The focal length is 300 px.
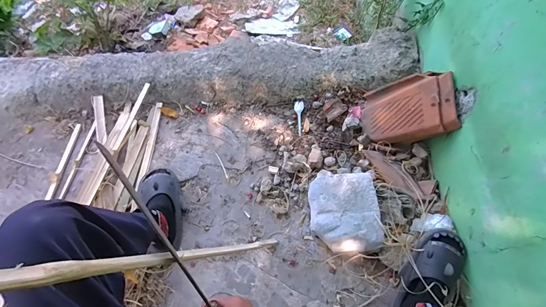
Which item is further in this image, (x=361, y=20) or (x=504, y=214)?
(x=361, y=20)

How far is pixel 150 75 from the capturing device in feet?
3.936

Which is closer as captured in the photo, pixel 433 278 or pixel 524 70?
pixel 524 70

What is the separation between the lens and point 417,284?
2.644ft

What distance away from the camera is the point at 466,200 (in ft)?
2.782

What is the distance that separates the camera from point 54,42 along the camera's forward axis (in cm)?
164.4

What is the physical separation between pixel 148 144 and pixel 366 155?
0.788m

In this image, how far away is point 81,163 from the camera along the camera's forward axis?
42.56 inches

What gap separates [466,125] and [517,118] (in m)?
0.185

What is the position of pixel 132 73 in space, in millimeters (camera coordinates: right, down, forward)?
(-559, -319, 1202)

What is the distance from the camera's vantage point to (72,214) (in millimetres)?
471

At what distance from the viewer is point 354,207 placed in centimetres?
90.5

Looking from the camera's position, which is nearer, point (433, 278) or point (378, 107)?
point (433, 278)

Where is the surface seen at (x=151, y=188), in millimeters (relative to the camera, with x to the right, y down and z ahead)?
(-378, 110, 941)

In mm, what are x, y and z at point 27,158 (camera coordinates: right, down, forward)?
(-898, 17, 1106)

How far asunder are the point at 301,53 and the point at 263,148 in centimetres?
45.1

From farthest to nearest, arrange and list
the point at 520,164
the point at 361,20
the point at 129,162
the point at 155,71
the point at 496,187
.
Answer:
the point at 361,20 → the point at 155,71 → the point at 129,162 → the point at 496,187 → the point at 520,164

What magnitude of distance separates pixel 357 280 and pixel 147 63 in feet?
3.626

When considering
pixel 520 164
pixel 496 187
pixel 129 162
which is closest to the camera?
pixel 520 164

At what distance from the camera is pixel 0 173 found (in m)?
1.066

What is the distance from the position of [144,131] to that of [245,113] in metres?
0.385

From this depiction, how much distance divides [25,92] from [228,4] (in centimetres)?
155.7

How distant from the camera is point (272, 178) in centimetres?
106.2
